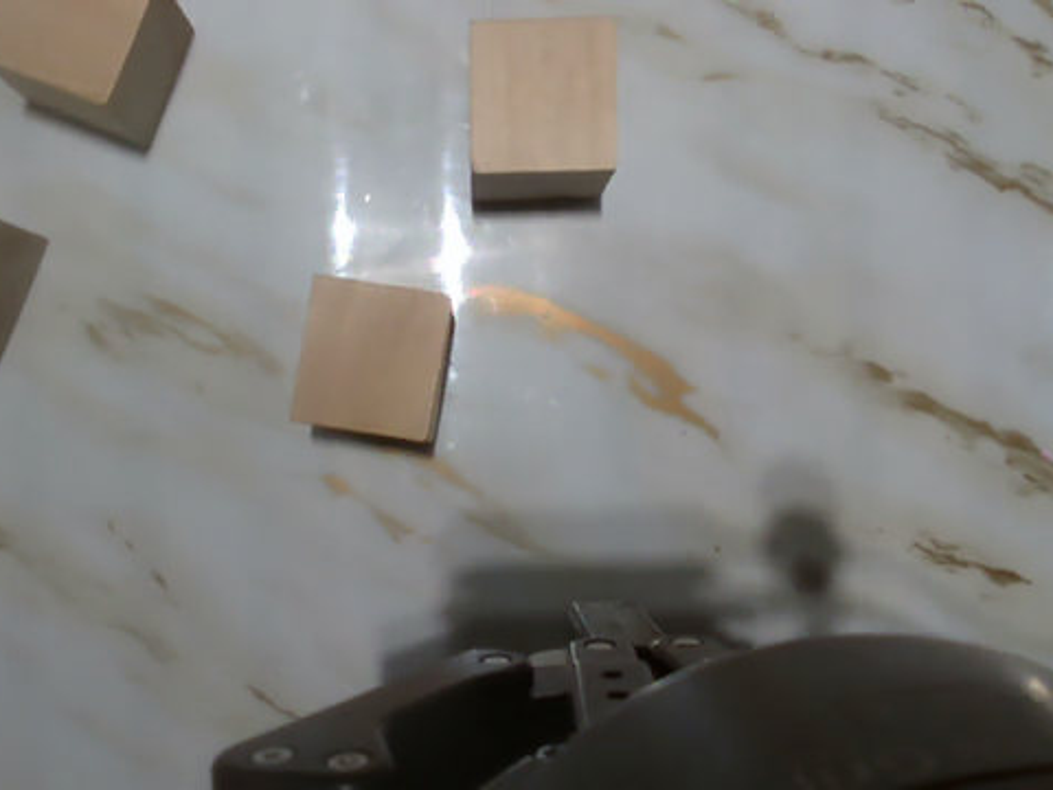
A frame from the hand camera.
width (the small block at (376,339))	5 centimeters
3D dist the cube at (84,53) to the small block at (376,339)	14 centimeters
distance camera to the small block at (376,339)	33 centimeters
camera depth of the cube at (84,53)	33 centimeters
